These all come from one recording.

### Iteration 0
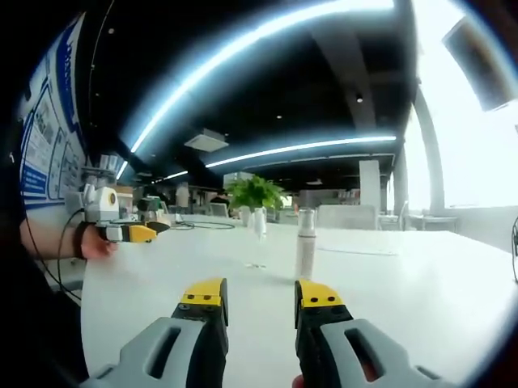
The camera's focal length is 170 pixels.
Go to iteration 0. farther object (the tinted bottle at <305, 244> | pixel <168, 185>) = pixel <168, 185>
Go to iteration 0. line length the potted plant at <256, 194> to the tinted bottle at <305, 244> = 72.9 cm

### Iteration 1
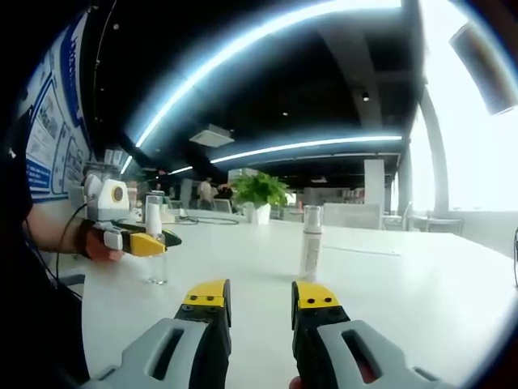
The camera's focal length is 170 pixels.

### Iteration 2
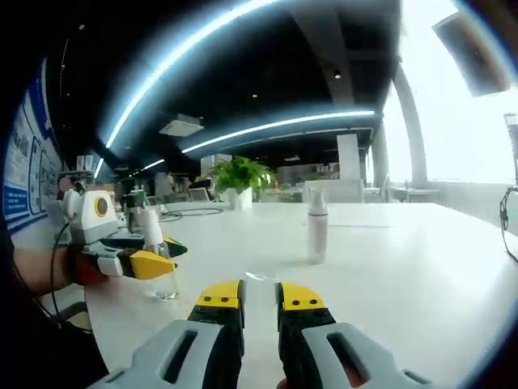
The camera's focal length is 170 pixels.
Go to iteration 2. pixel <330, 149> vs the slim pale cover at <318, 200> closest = the slim pale cover at <318, 200>
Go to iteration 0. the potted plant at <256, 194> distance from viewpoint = 96.6 cm

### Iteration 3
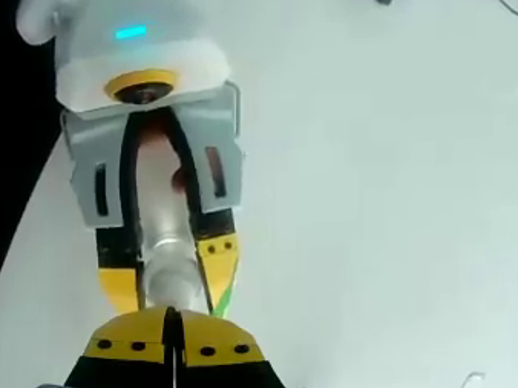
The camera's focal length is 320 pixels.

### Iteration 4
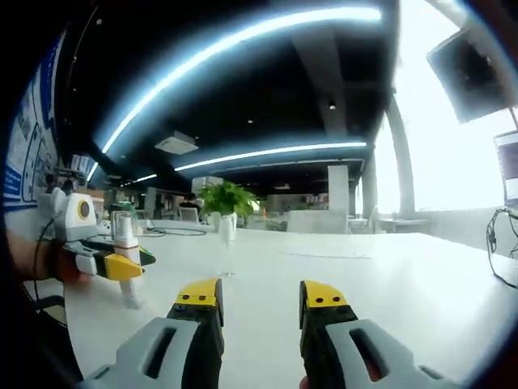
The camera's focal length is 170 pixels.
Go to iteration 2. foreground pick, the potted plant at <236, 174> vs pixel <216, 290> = pixel <216, 290>
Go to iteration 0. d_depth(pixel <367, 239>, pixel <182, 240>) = 10.4 cm
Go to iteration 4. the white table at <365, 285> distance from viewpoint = 24.8 cm
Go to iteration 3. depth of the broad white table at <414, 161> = 28.9 cm
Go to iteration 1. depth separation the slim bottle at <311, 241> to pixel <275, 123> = 319.1 cm
